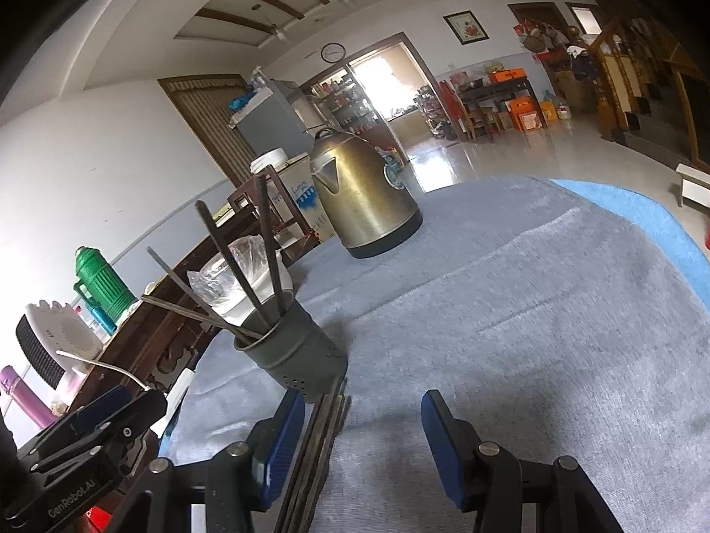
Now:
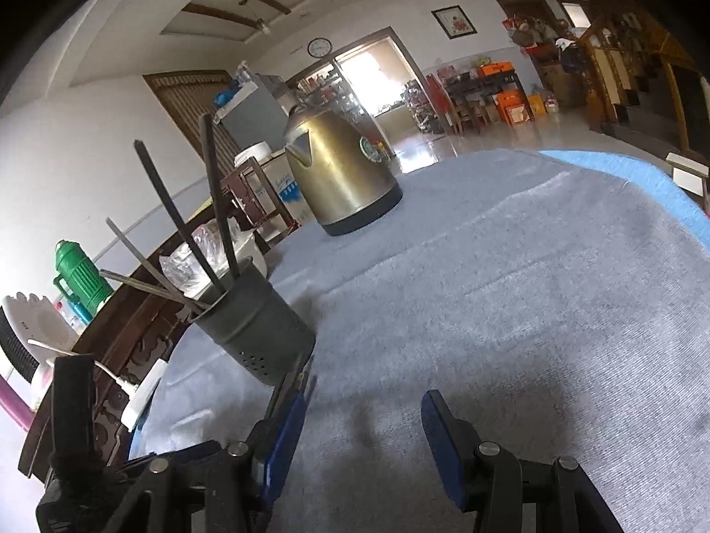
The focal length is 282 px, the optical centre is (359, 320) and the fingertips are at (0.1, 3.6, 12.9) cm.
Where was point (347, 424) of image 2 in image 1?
[380, 440]
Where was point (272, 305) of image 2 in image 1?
[314, 337]
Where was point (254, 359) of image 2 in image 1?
[296, 383]
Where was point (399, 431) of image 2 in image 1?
[425, 447]
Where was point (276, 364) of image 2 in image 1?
[315, 386]
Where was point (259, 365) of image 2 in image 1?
[300, 387]
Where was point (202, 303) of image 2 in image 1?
[246, 330]
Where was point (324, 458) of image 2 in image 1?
[361, 468]
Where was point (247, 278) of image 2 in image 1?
[293, 314]
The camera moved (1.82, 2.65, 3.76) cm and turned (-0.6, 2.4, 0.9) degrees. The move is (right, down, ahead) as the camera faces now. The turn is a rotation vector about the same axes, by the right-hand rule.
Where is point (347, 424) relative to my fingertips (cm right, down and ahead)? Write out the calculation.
Match in image 1: (380, 440)
Lens distortion: too large to triangulate
Estimated depth ≈ 18.4 cm
Right of the camera ≈ -0.9 cm
Down from the camera ≈ 7.1 cm
Offset = (right, down, depth) − fingertips = (-0.9, 7.1, 18.4) − (0.1, 3.6, 12.9) = (-1.0, 3.5, 5.5) cm
Between the fingers? no
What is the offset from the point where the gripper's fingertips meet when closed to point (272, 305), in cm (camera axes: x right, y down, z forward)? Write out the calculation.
Match in image 1: (314, 337)
Lens distortion: small
Corrected for the turn = (314, 337) rotated by (0.6, -2.4, -0.9) degrees = (302, 335)
Parallax in x = 302 − 272 = 30 px
Pixels from centre = 302 − 359 = -57 px
Depth = (focal length × move right − pixels from centre × move ahead) ÷ parallax = (282 × 1.82 − (-57) × 3.76) ÷ 30 = (513.24 − (-214.32)) ÷ 30 = 727.56 ÷ 30 = 24.3 cm
Right of the camera ≈ -7.7 cm
Down from the camera ≈ -1.4 cm
Offset = (right, down, depth) − fingertips = (-7.7, -1.4, 24.3) − (0.1, 3.6, 12.9) = (-7.8, -5.0, 11.4) cm
Between the fingers? no
